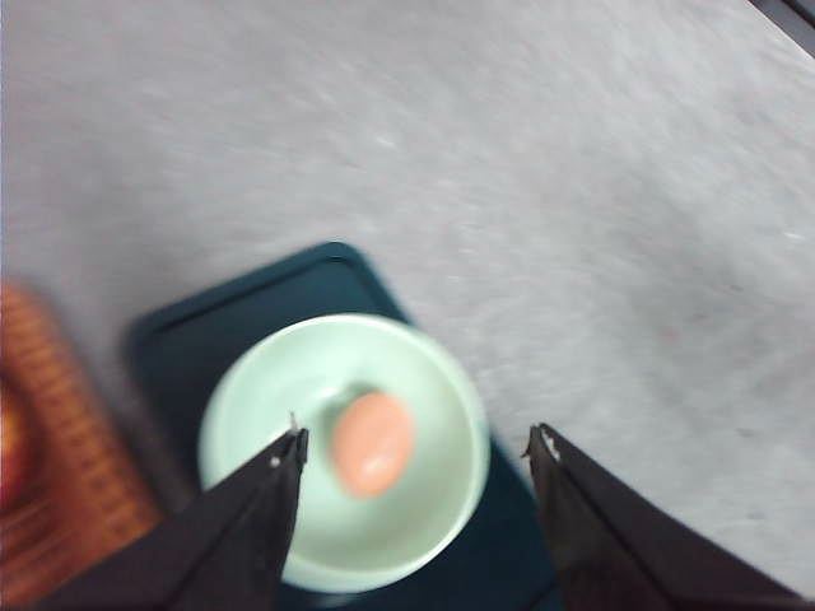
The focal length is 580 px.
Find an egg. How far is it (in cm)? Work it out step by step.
Pixel: (372, 439)
Endpoints: (372, 392), (372, 495)
Size in pixels = 495 - 392 = 103 px
Real size: about 5.7 cm
Depth = focal length * real size / size in pixels = 580 * 5.7 / 103 = 32.1 cm
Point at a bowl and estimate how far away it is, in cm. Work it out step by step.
Pixel: (354, 544)
Endpoints: (260, 341), (439, 552)
Size in pixels = sqrt((439 - 260)^2 + (552 - 341)^2) = 277 px
Real size: about 13.6 cm
Depth = focal length * real size / size in pixels = 580 * 13.6 / 277 = 28.5 cm
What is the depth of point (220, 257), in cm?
38.5
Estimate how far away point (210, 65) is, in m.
0.46
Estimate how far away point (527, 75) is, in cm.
54.9
